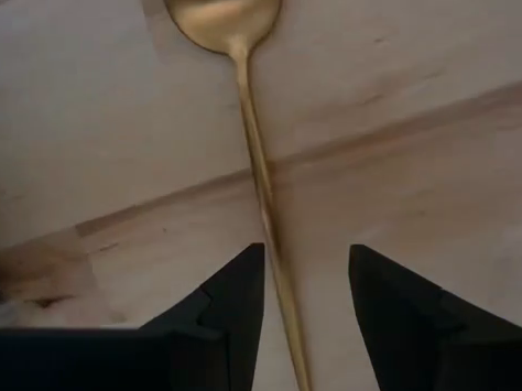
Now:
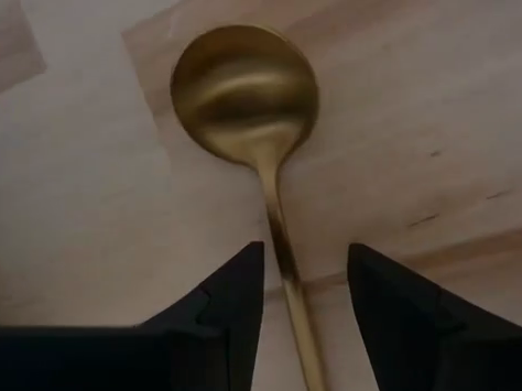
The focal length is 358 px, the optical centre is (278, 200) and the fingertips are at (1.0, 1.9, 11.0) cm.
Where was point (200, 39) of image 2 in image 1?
out of view
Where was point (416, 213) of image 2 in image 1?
[363, 94]
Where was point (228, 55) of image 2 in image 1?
out of view
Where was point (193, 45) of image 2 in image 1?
out of view
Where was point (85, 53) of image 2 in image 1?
out of view
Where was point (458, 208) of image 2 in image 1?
[398, 89]
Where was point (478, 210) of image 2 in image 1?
[415, 90]
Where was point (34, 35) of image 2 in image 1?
out of view
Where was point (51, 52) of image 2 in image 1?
out of view
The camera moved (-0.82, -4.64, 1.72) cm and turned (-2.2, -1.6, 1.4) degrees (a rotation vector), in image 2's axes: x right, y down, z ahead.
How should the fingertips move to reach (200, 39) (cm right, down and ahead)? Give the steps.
Same point in image 1: out of view, so can't triangulate
Estimated depth ≈ 9.9 cm
Right of the camera = (x − centre x) × depth / focal length = (200 − 278) × 9.9 / 358 = -2.2 cm
Down from the camera = (y − centre y) × depth / focal length = (39 − 200) × 9.9 / 358 = -4.5 cm
From the fingertips = (right, down, depth) − fingertips = (-2.2, -4.5, 9.9) − (1.0, 1.9, 11.0) = (-3.2, -6.4, -1.1) cm
Is that point where the fingertips would close? no
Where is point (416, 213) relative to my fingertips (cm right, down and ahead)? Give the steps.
Same point in image 1: (363, 94)
Lens distortion: small
With the camera's turn undone = (363, 94) rotated by (2.2, 1.6, -1.4) degrees = (372, 76)
Disparity in y = 76 − 213 = -137 px
Pixels from centre = 76 − 200 = -124 px
Depth = (focal length × move down − pixels from centre × move ahead) / disparity = (358 × (-4.64) − (-124) × 1.72) / (-137) = (-1661.12 − (-213.28)) / (-137) = -1447.84 / (-137) = 10.6 cm
Right of the camera = (x − centre x) × depth / focal length = (416 − 278) × 10.6 / 358 = 4.1 cm
Down from the camera = (y − centre y) × depth / focal length = (213 − 200) × 10.6 / 358 = 0.4 cm
From the fingertips = (right, down, depth) − fingertips = (4.1, 0.4, 10.6) − (1.0, 1.9, 11.0) = (3.1, -1.5, -0.4) cm
Is that point where the fingertips would close? maybe
